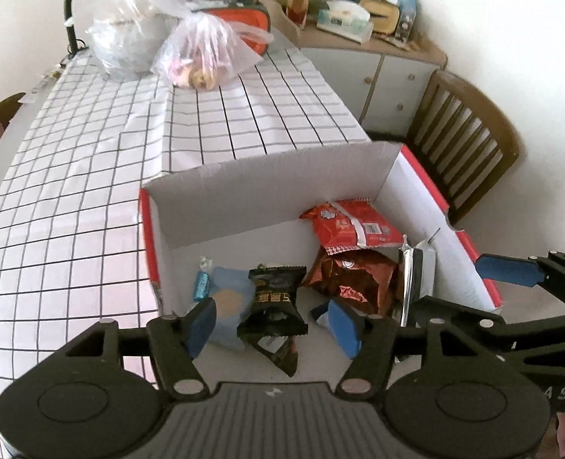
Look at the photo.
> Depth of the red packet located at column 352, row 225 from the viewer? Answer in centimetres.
27.5 centimetres
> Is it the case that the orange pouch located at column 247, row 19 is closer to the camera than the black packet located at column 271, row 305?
no
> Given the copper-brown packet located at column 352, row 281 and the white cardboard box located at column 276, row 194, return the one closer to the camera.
the copper-brown packet
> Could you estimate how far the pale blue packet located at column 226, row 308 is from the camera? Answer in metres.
0.249 metres
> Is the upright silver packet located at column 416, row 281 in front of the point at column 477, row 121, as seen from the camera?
yes
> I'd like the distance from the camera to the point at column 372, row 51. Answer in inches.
27.9 inches
